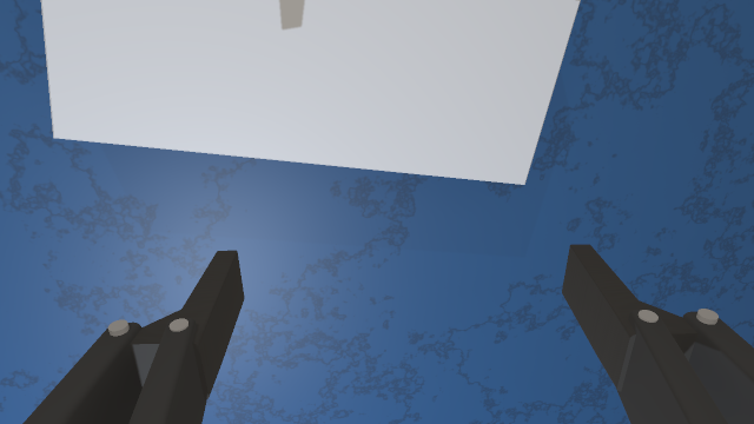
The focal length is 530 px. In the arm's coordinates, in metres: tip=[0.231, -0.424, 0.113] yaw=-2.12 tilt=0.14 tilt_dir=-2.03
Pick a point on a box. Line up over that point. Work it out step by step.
Box: pixel (312, 79)
Where the gripper would land: (355, 145)
Gap right in the image ≈ -0.022 m
Gap up in the image ≈ 0.045 m
Image right, in the arm's axes = (cos(yaw), sin(yaw)) = (cos(-2.12), sin(-2.12)) = (-0.522, -0.853)
Image up, in the arm's axes = (-sin(yaw), cos(yaw)) = (0.853, -0.522)
Move = gap right · image right + gap up · image up = -0.022 · (-0.522, -0.853) + 0.045 · (0.853, -0.522) = (0.050, -0.005) m
Target = tip + move = (0.231, -0.424) + (0.050, -0.005) = (0.281, -0.429) m
Distance to move = √(0.050² + (-0.005)²) = 0.050 m
Already lined up (within 0.02 m)? 0.050 ≥ 0.02, so no
